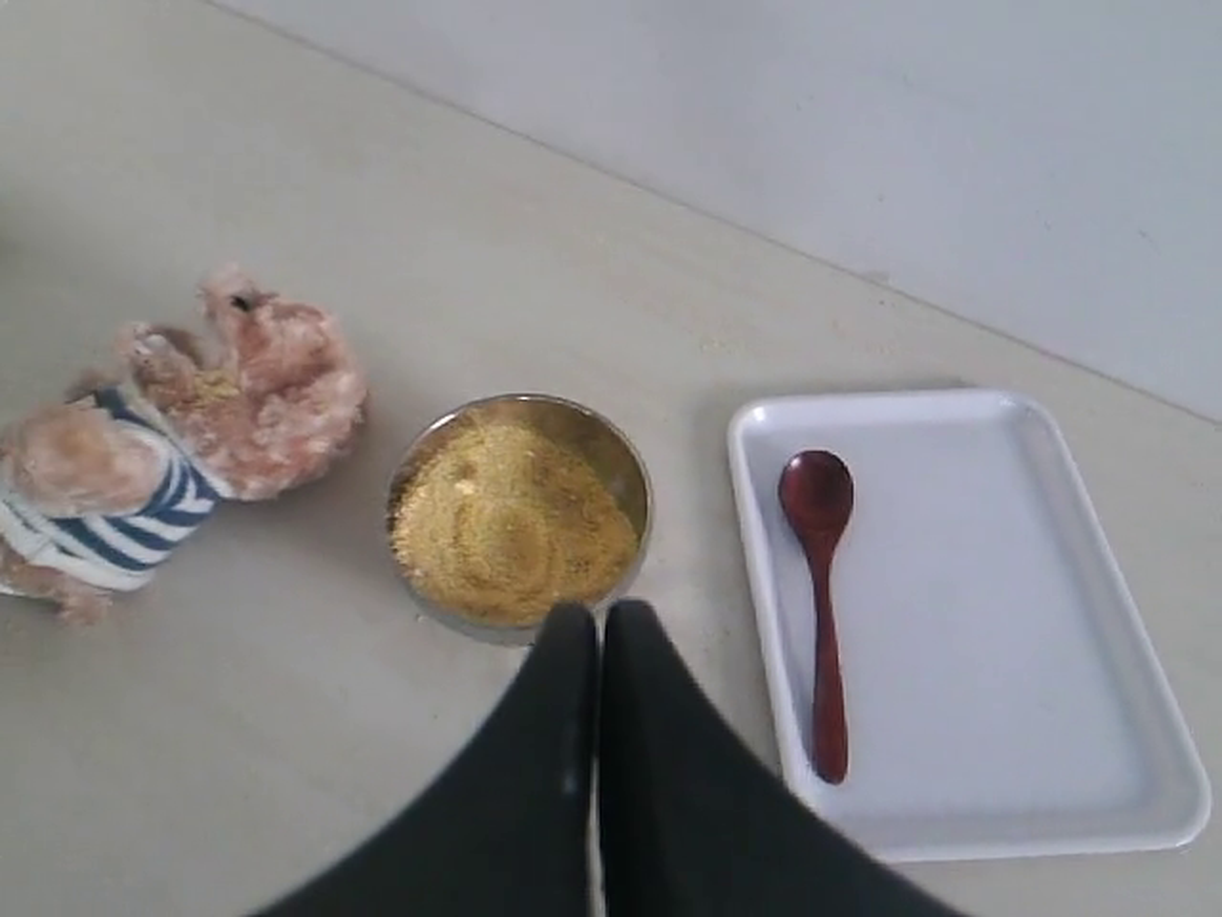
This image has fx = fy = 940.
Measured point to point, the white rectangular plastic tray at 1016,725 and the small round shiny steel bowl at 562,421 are twenty-seven centimetres apart.
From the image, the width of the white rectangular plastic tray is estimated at nineteen centimetres.
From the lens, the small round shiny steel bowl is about fifty-one centimetres away.
